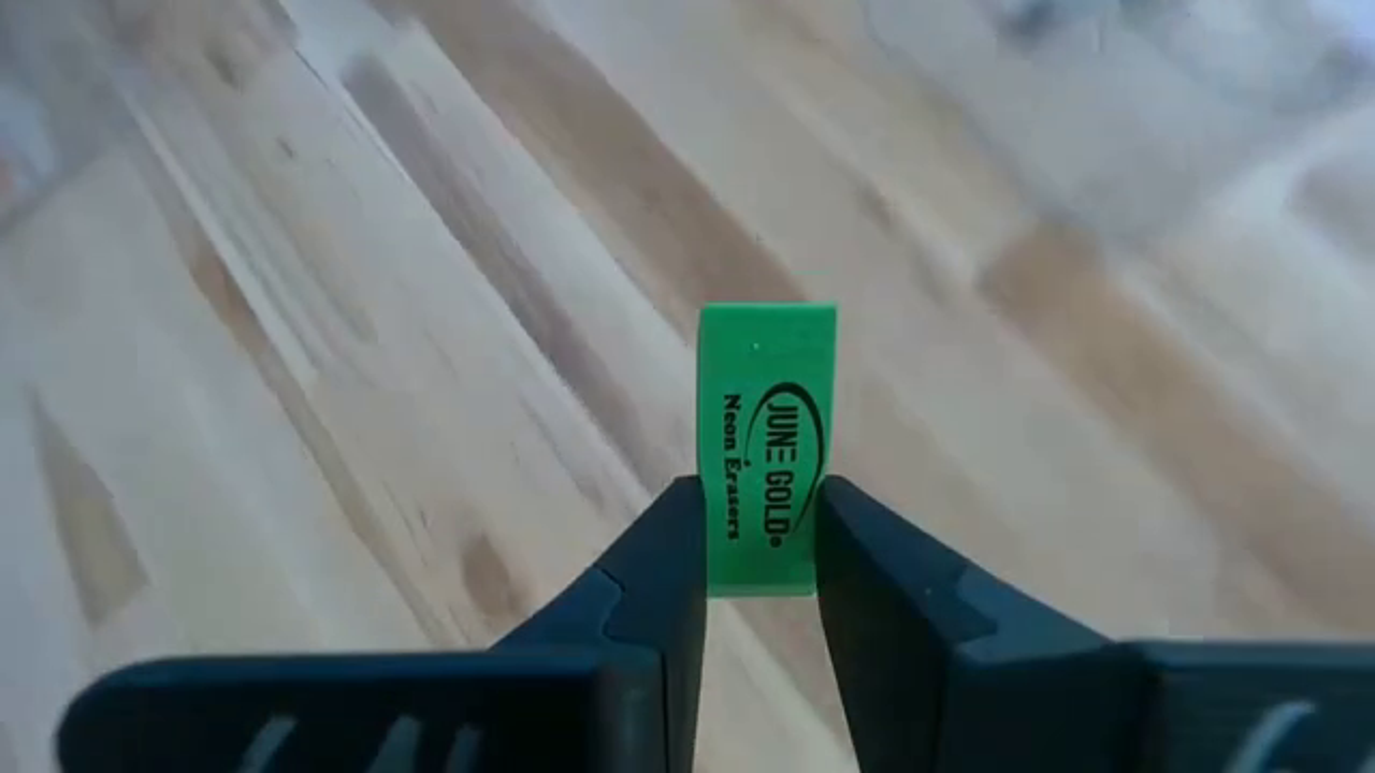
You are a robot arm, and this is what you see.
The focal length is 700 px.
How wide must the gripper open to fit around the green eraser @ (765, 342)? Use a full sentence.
The green eraser @ (765, 342) measures 1.8 centimeters across.
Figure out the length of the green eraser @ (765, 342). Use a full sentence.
At full length, the green eraser @ (765, 342) measures close to 4.3 centimeters.
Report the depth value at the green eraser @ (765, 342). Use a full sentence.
The distance from the camera to the green eraser @ (765, 342) is 9.8 centimeters.
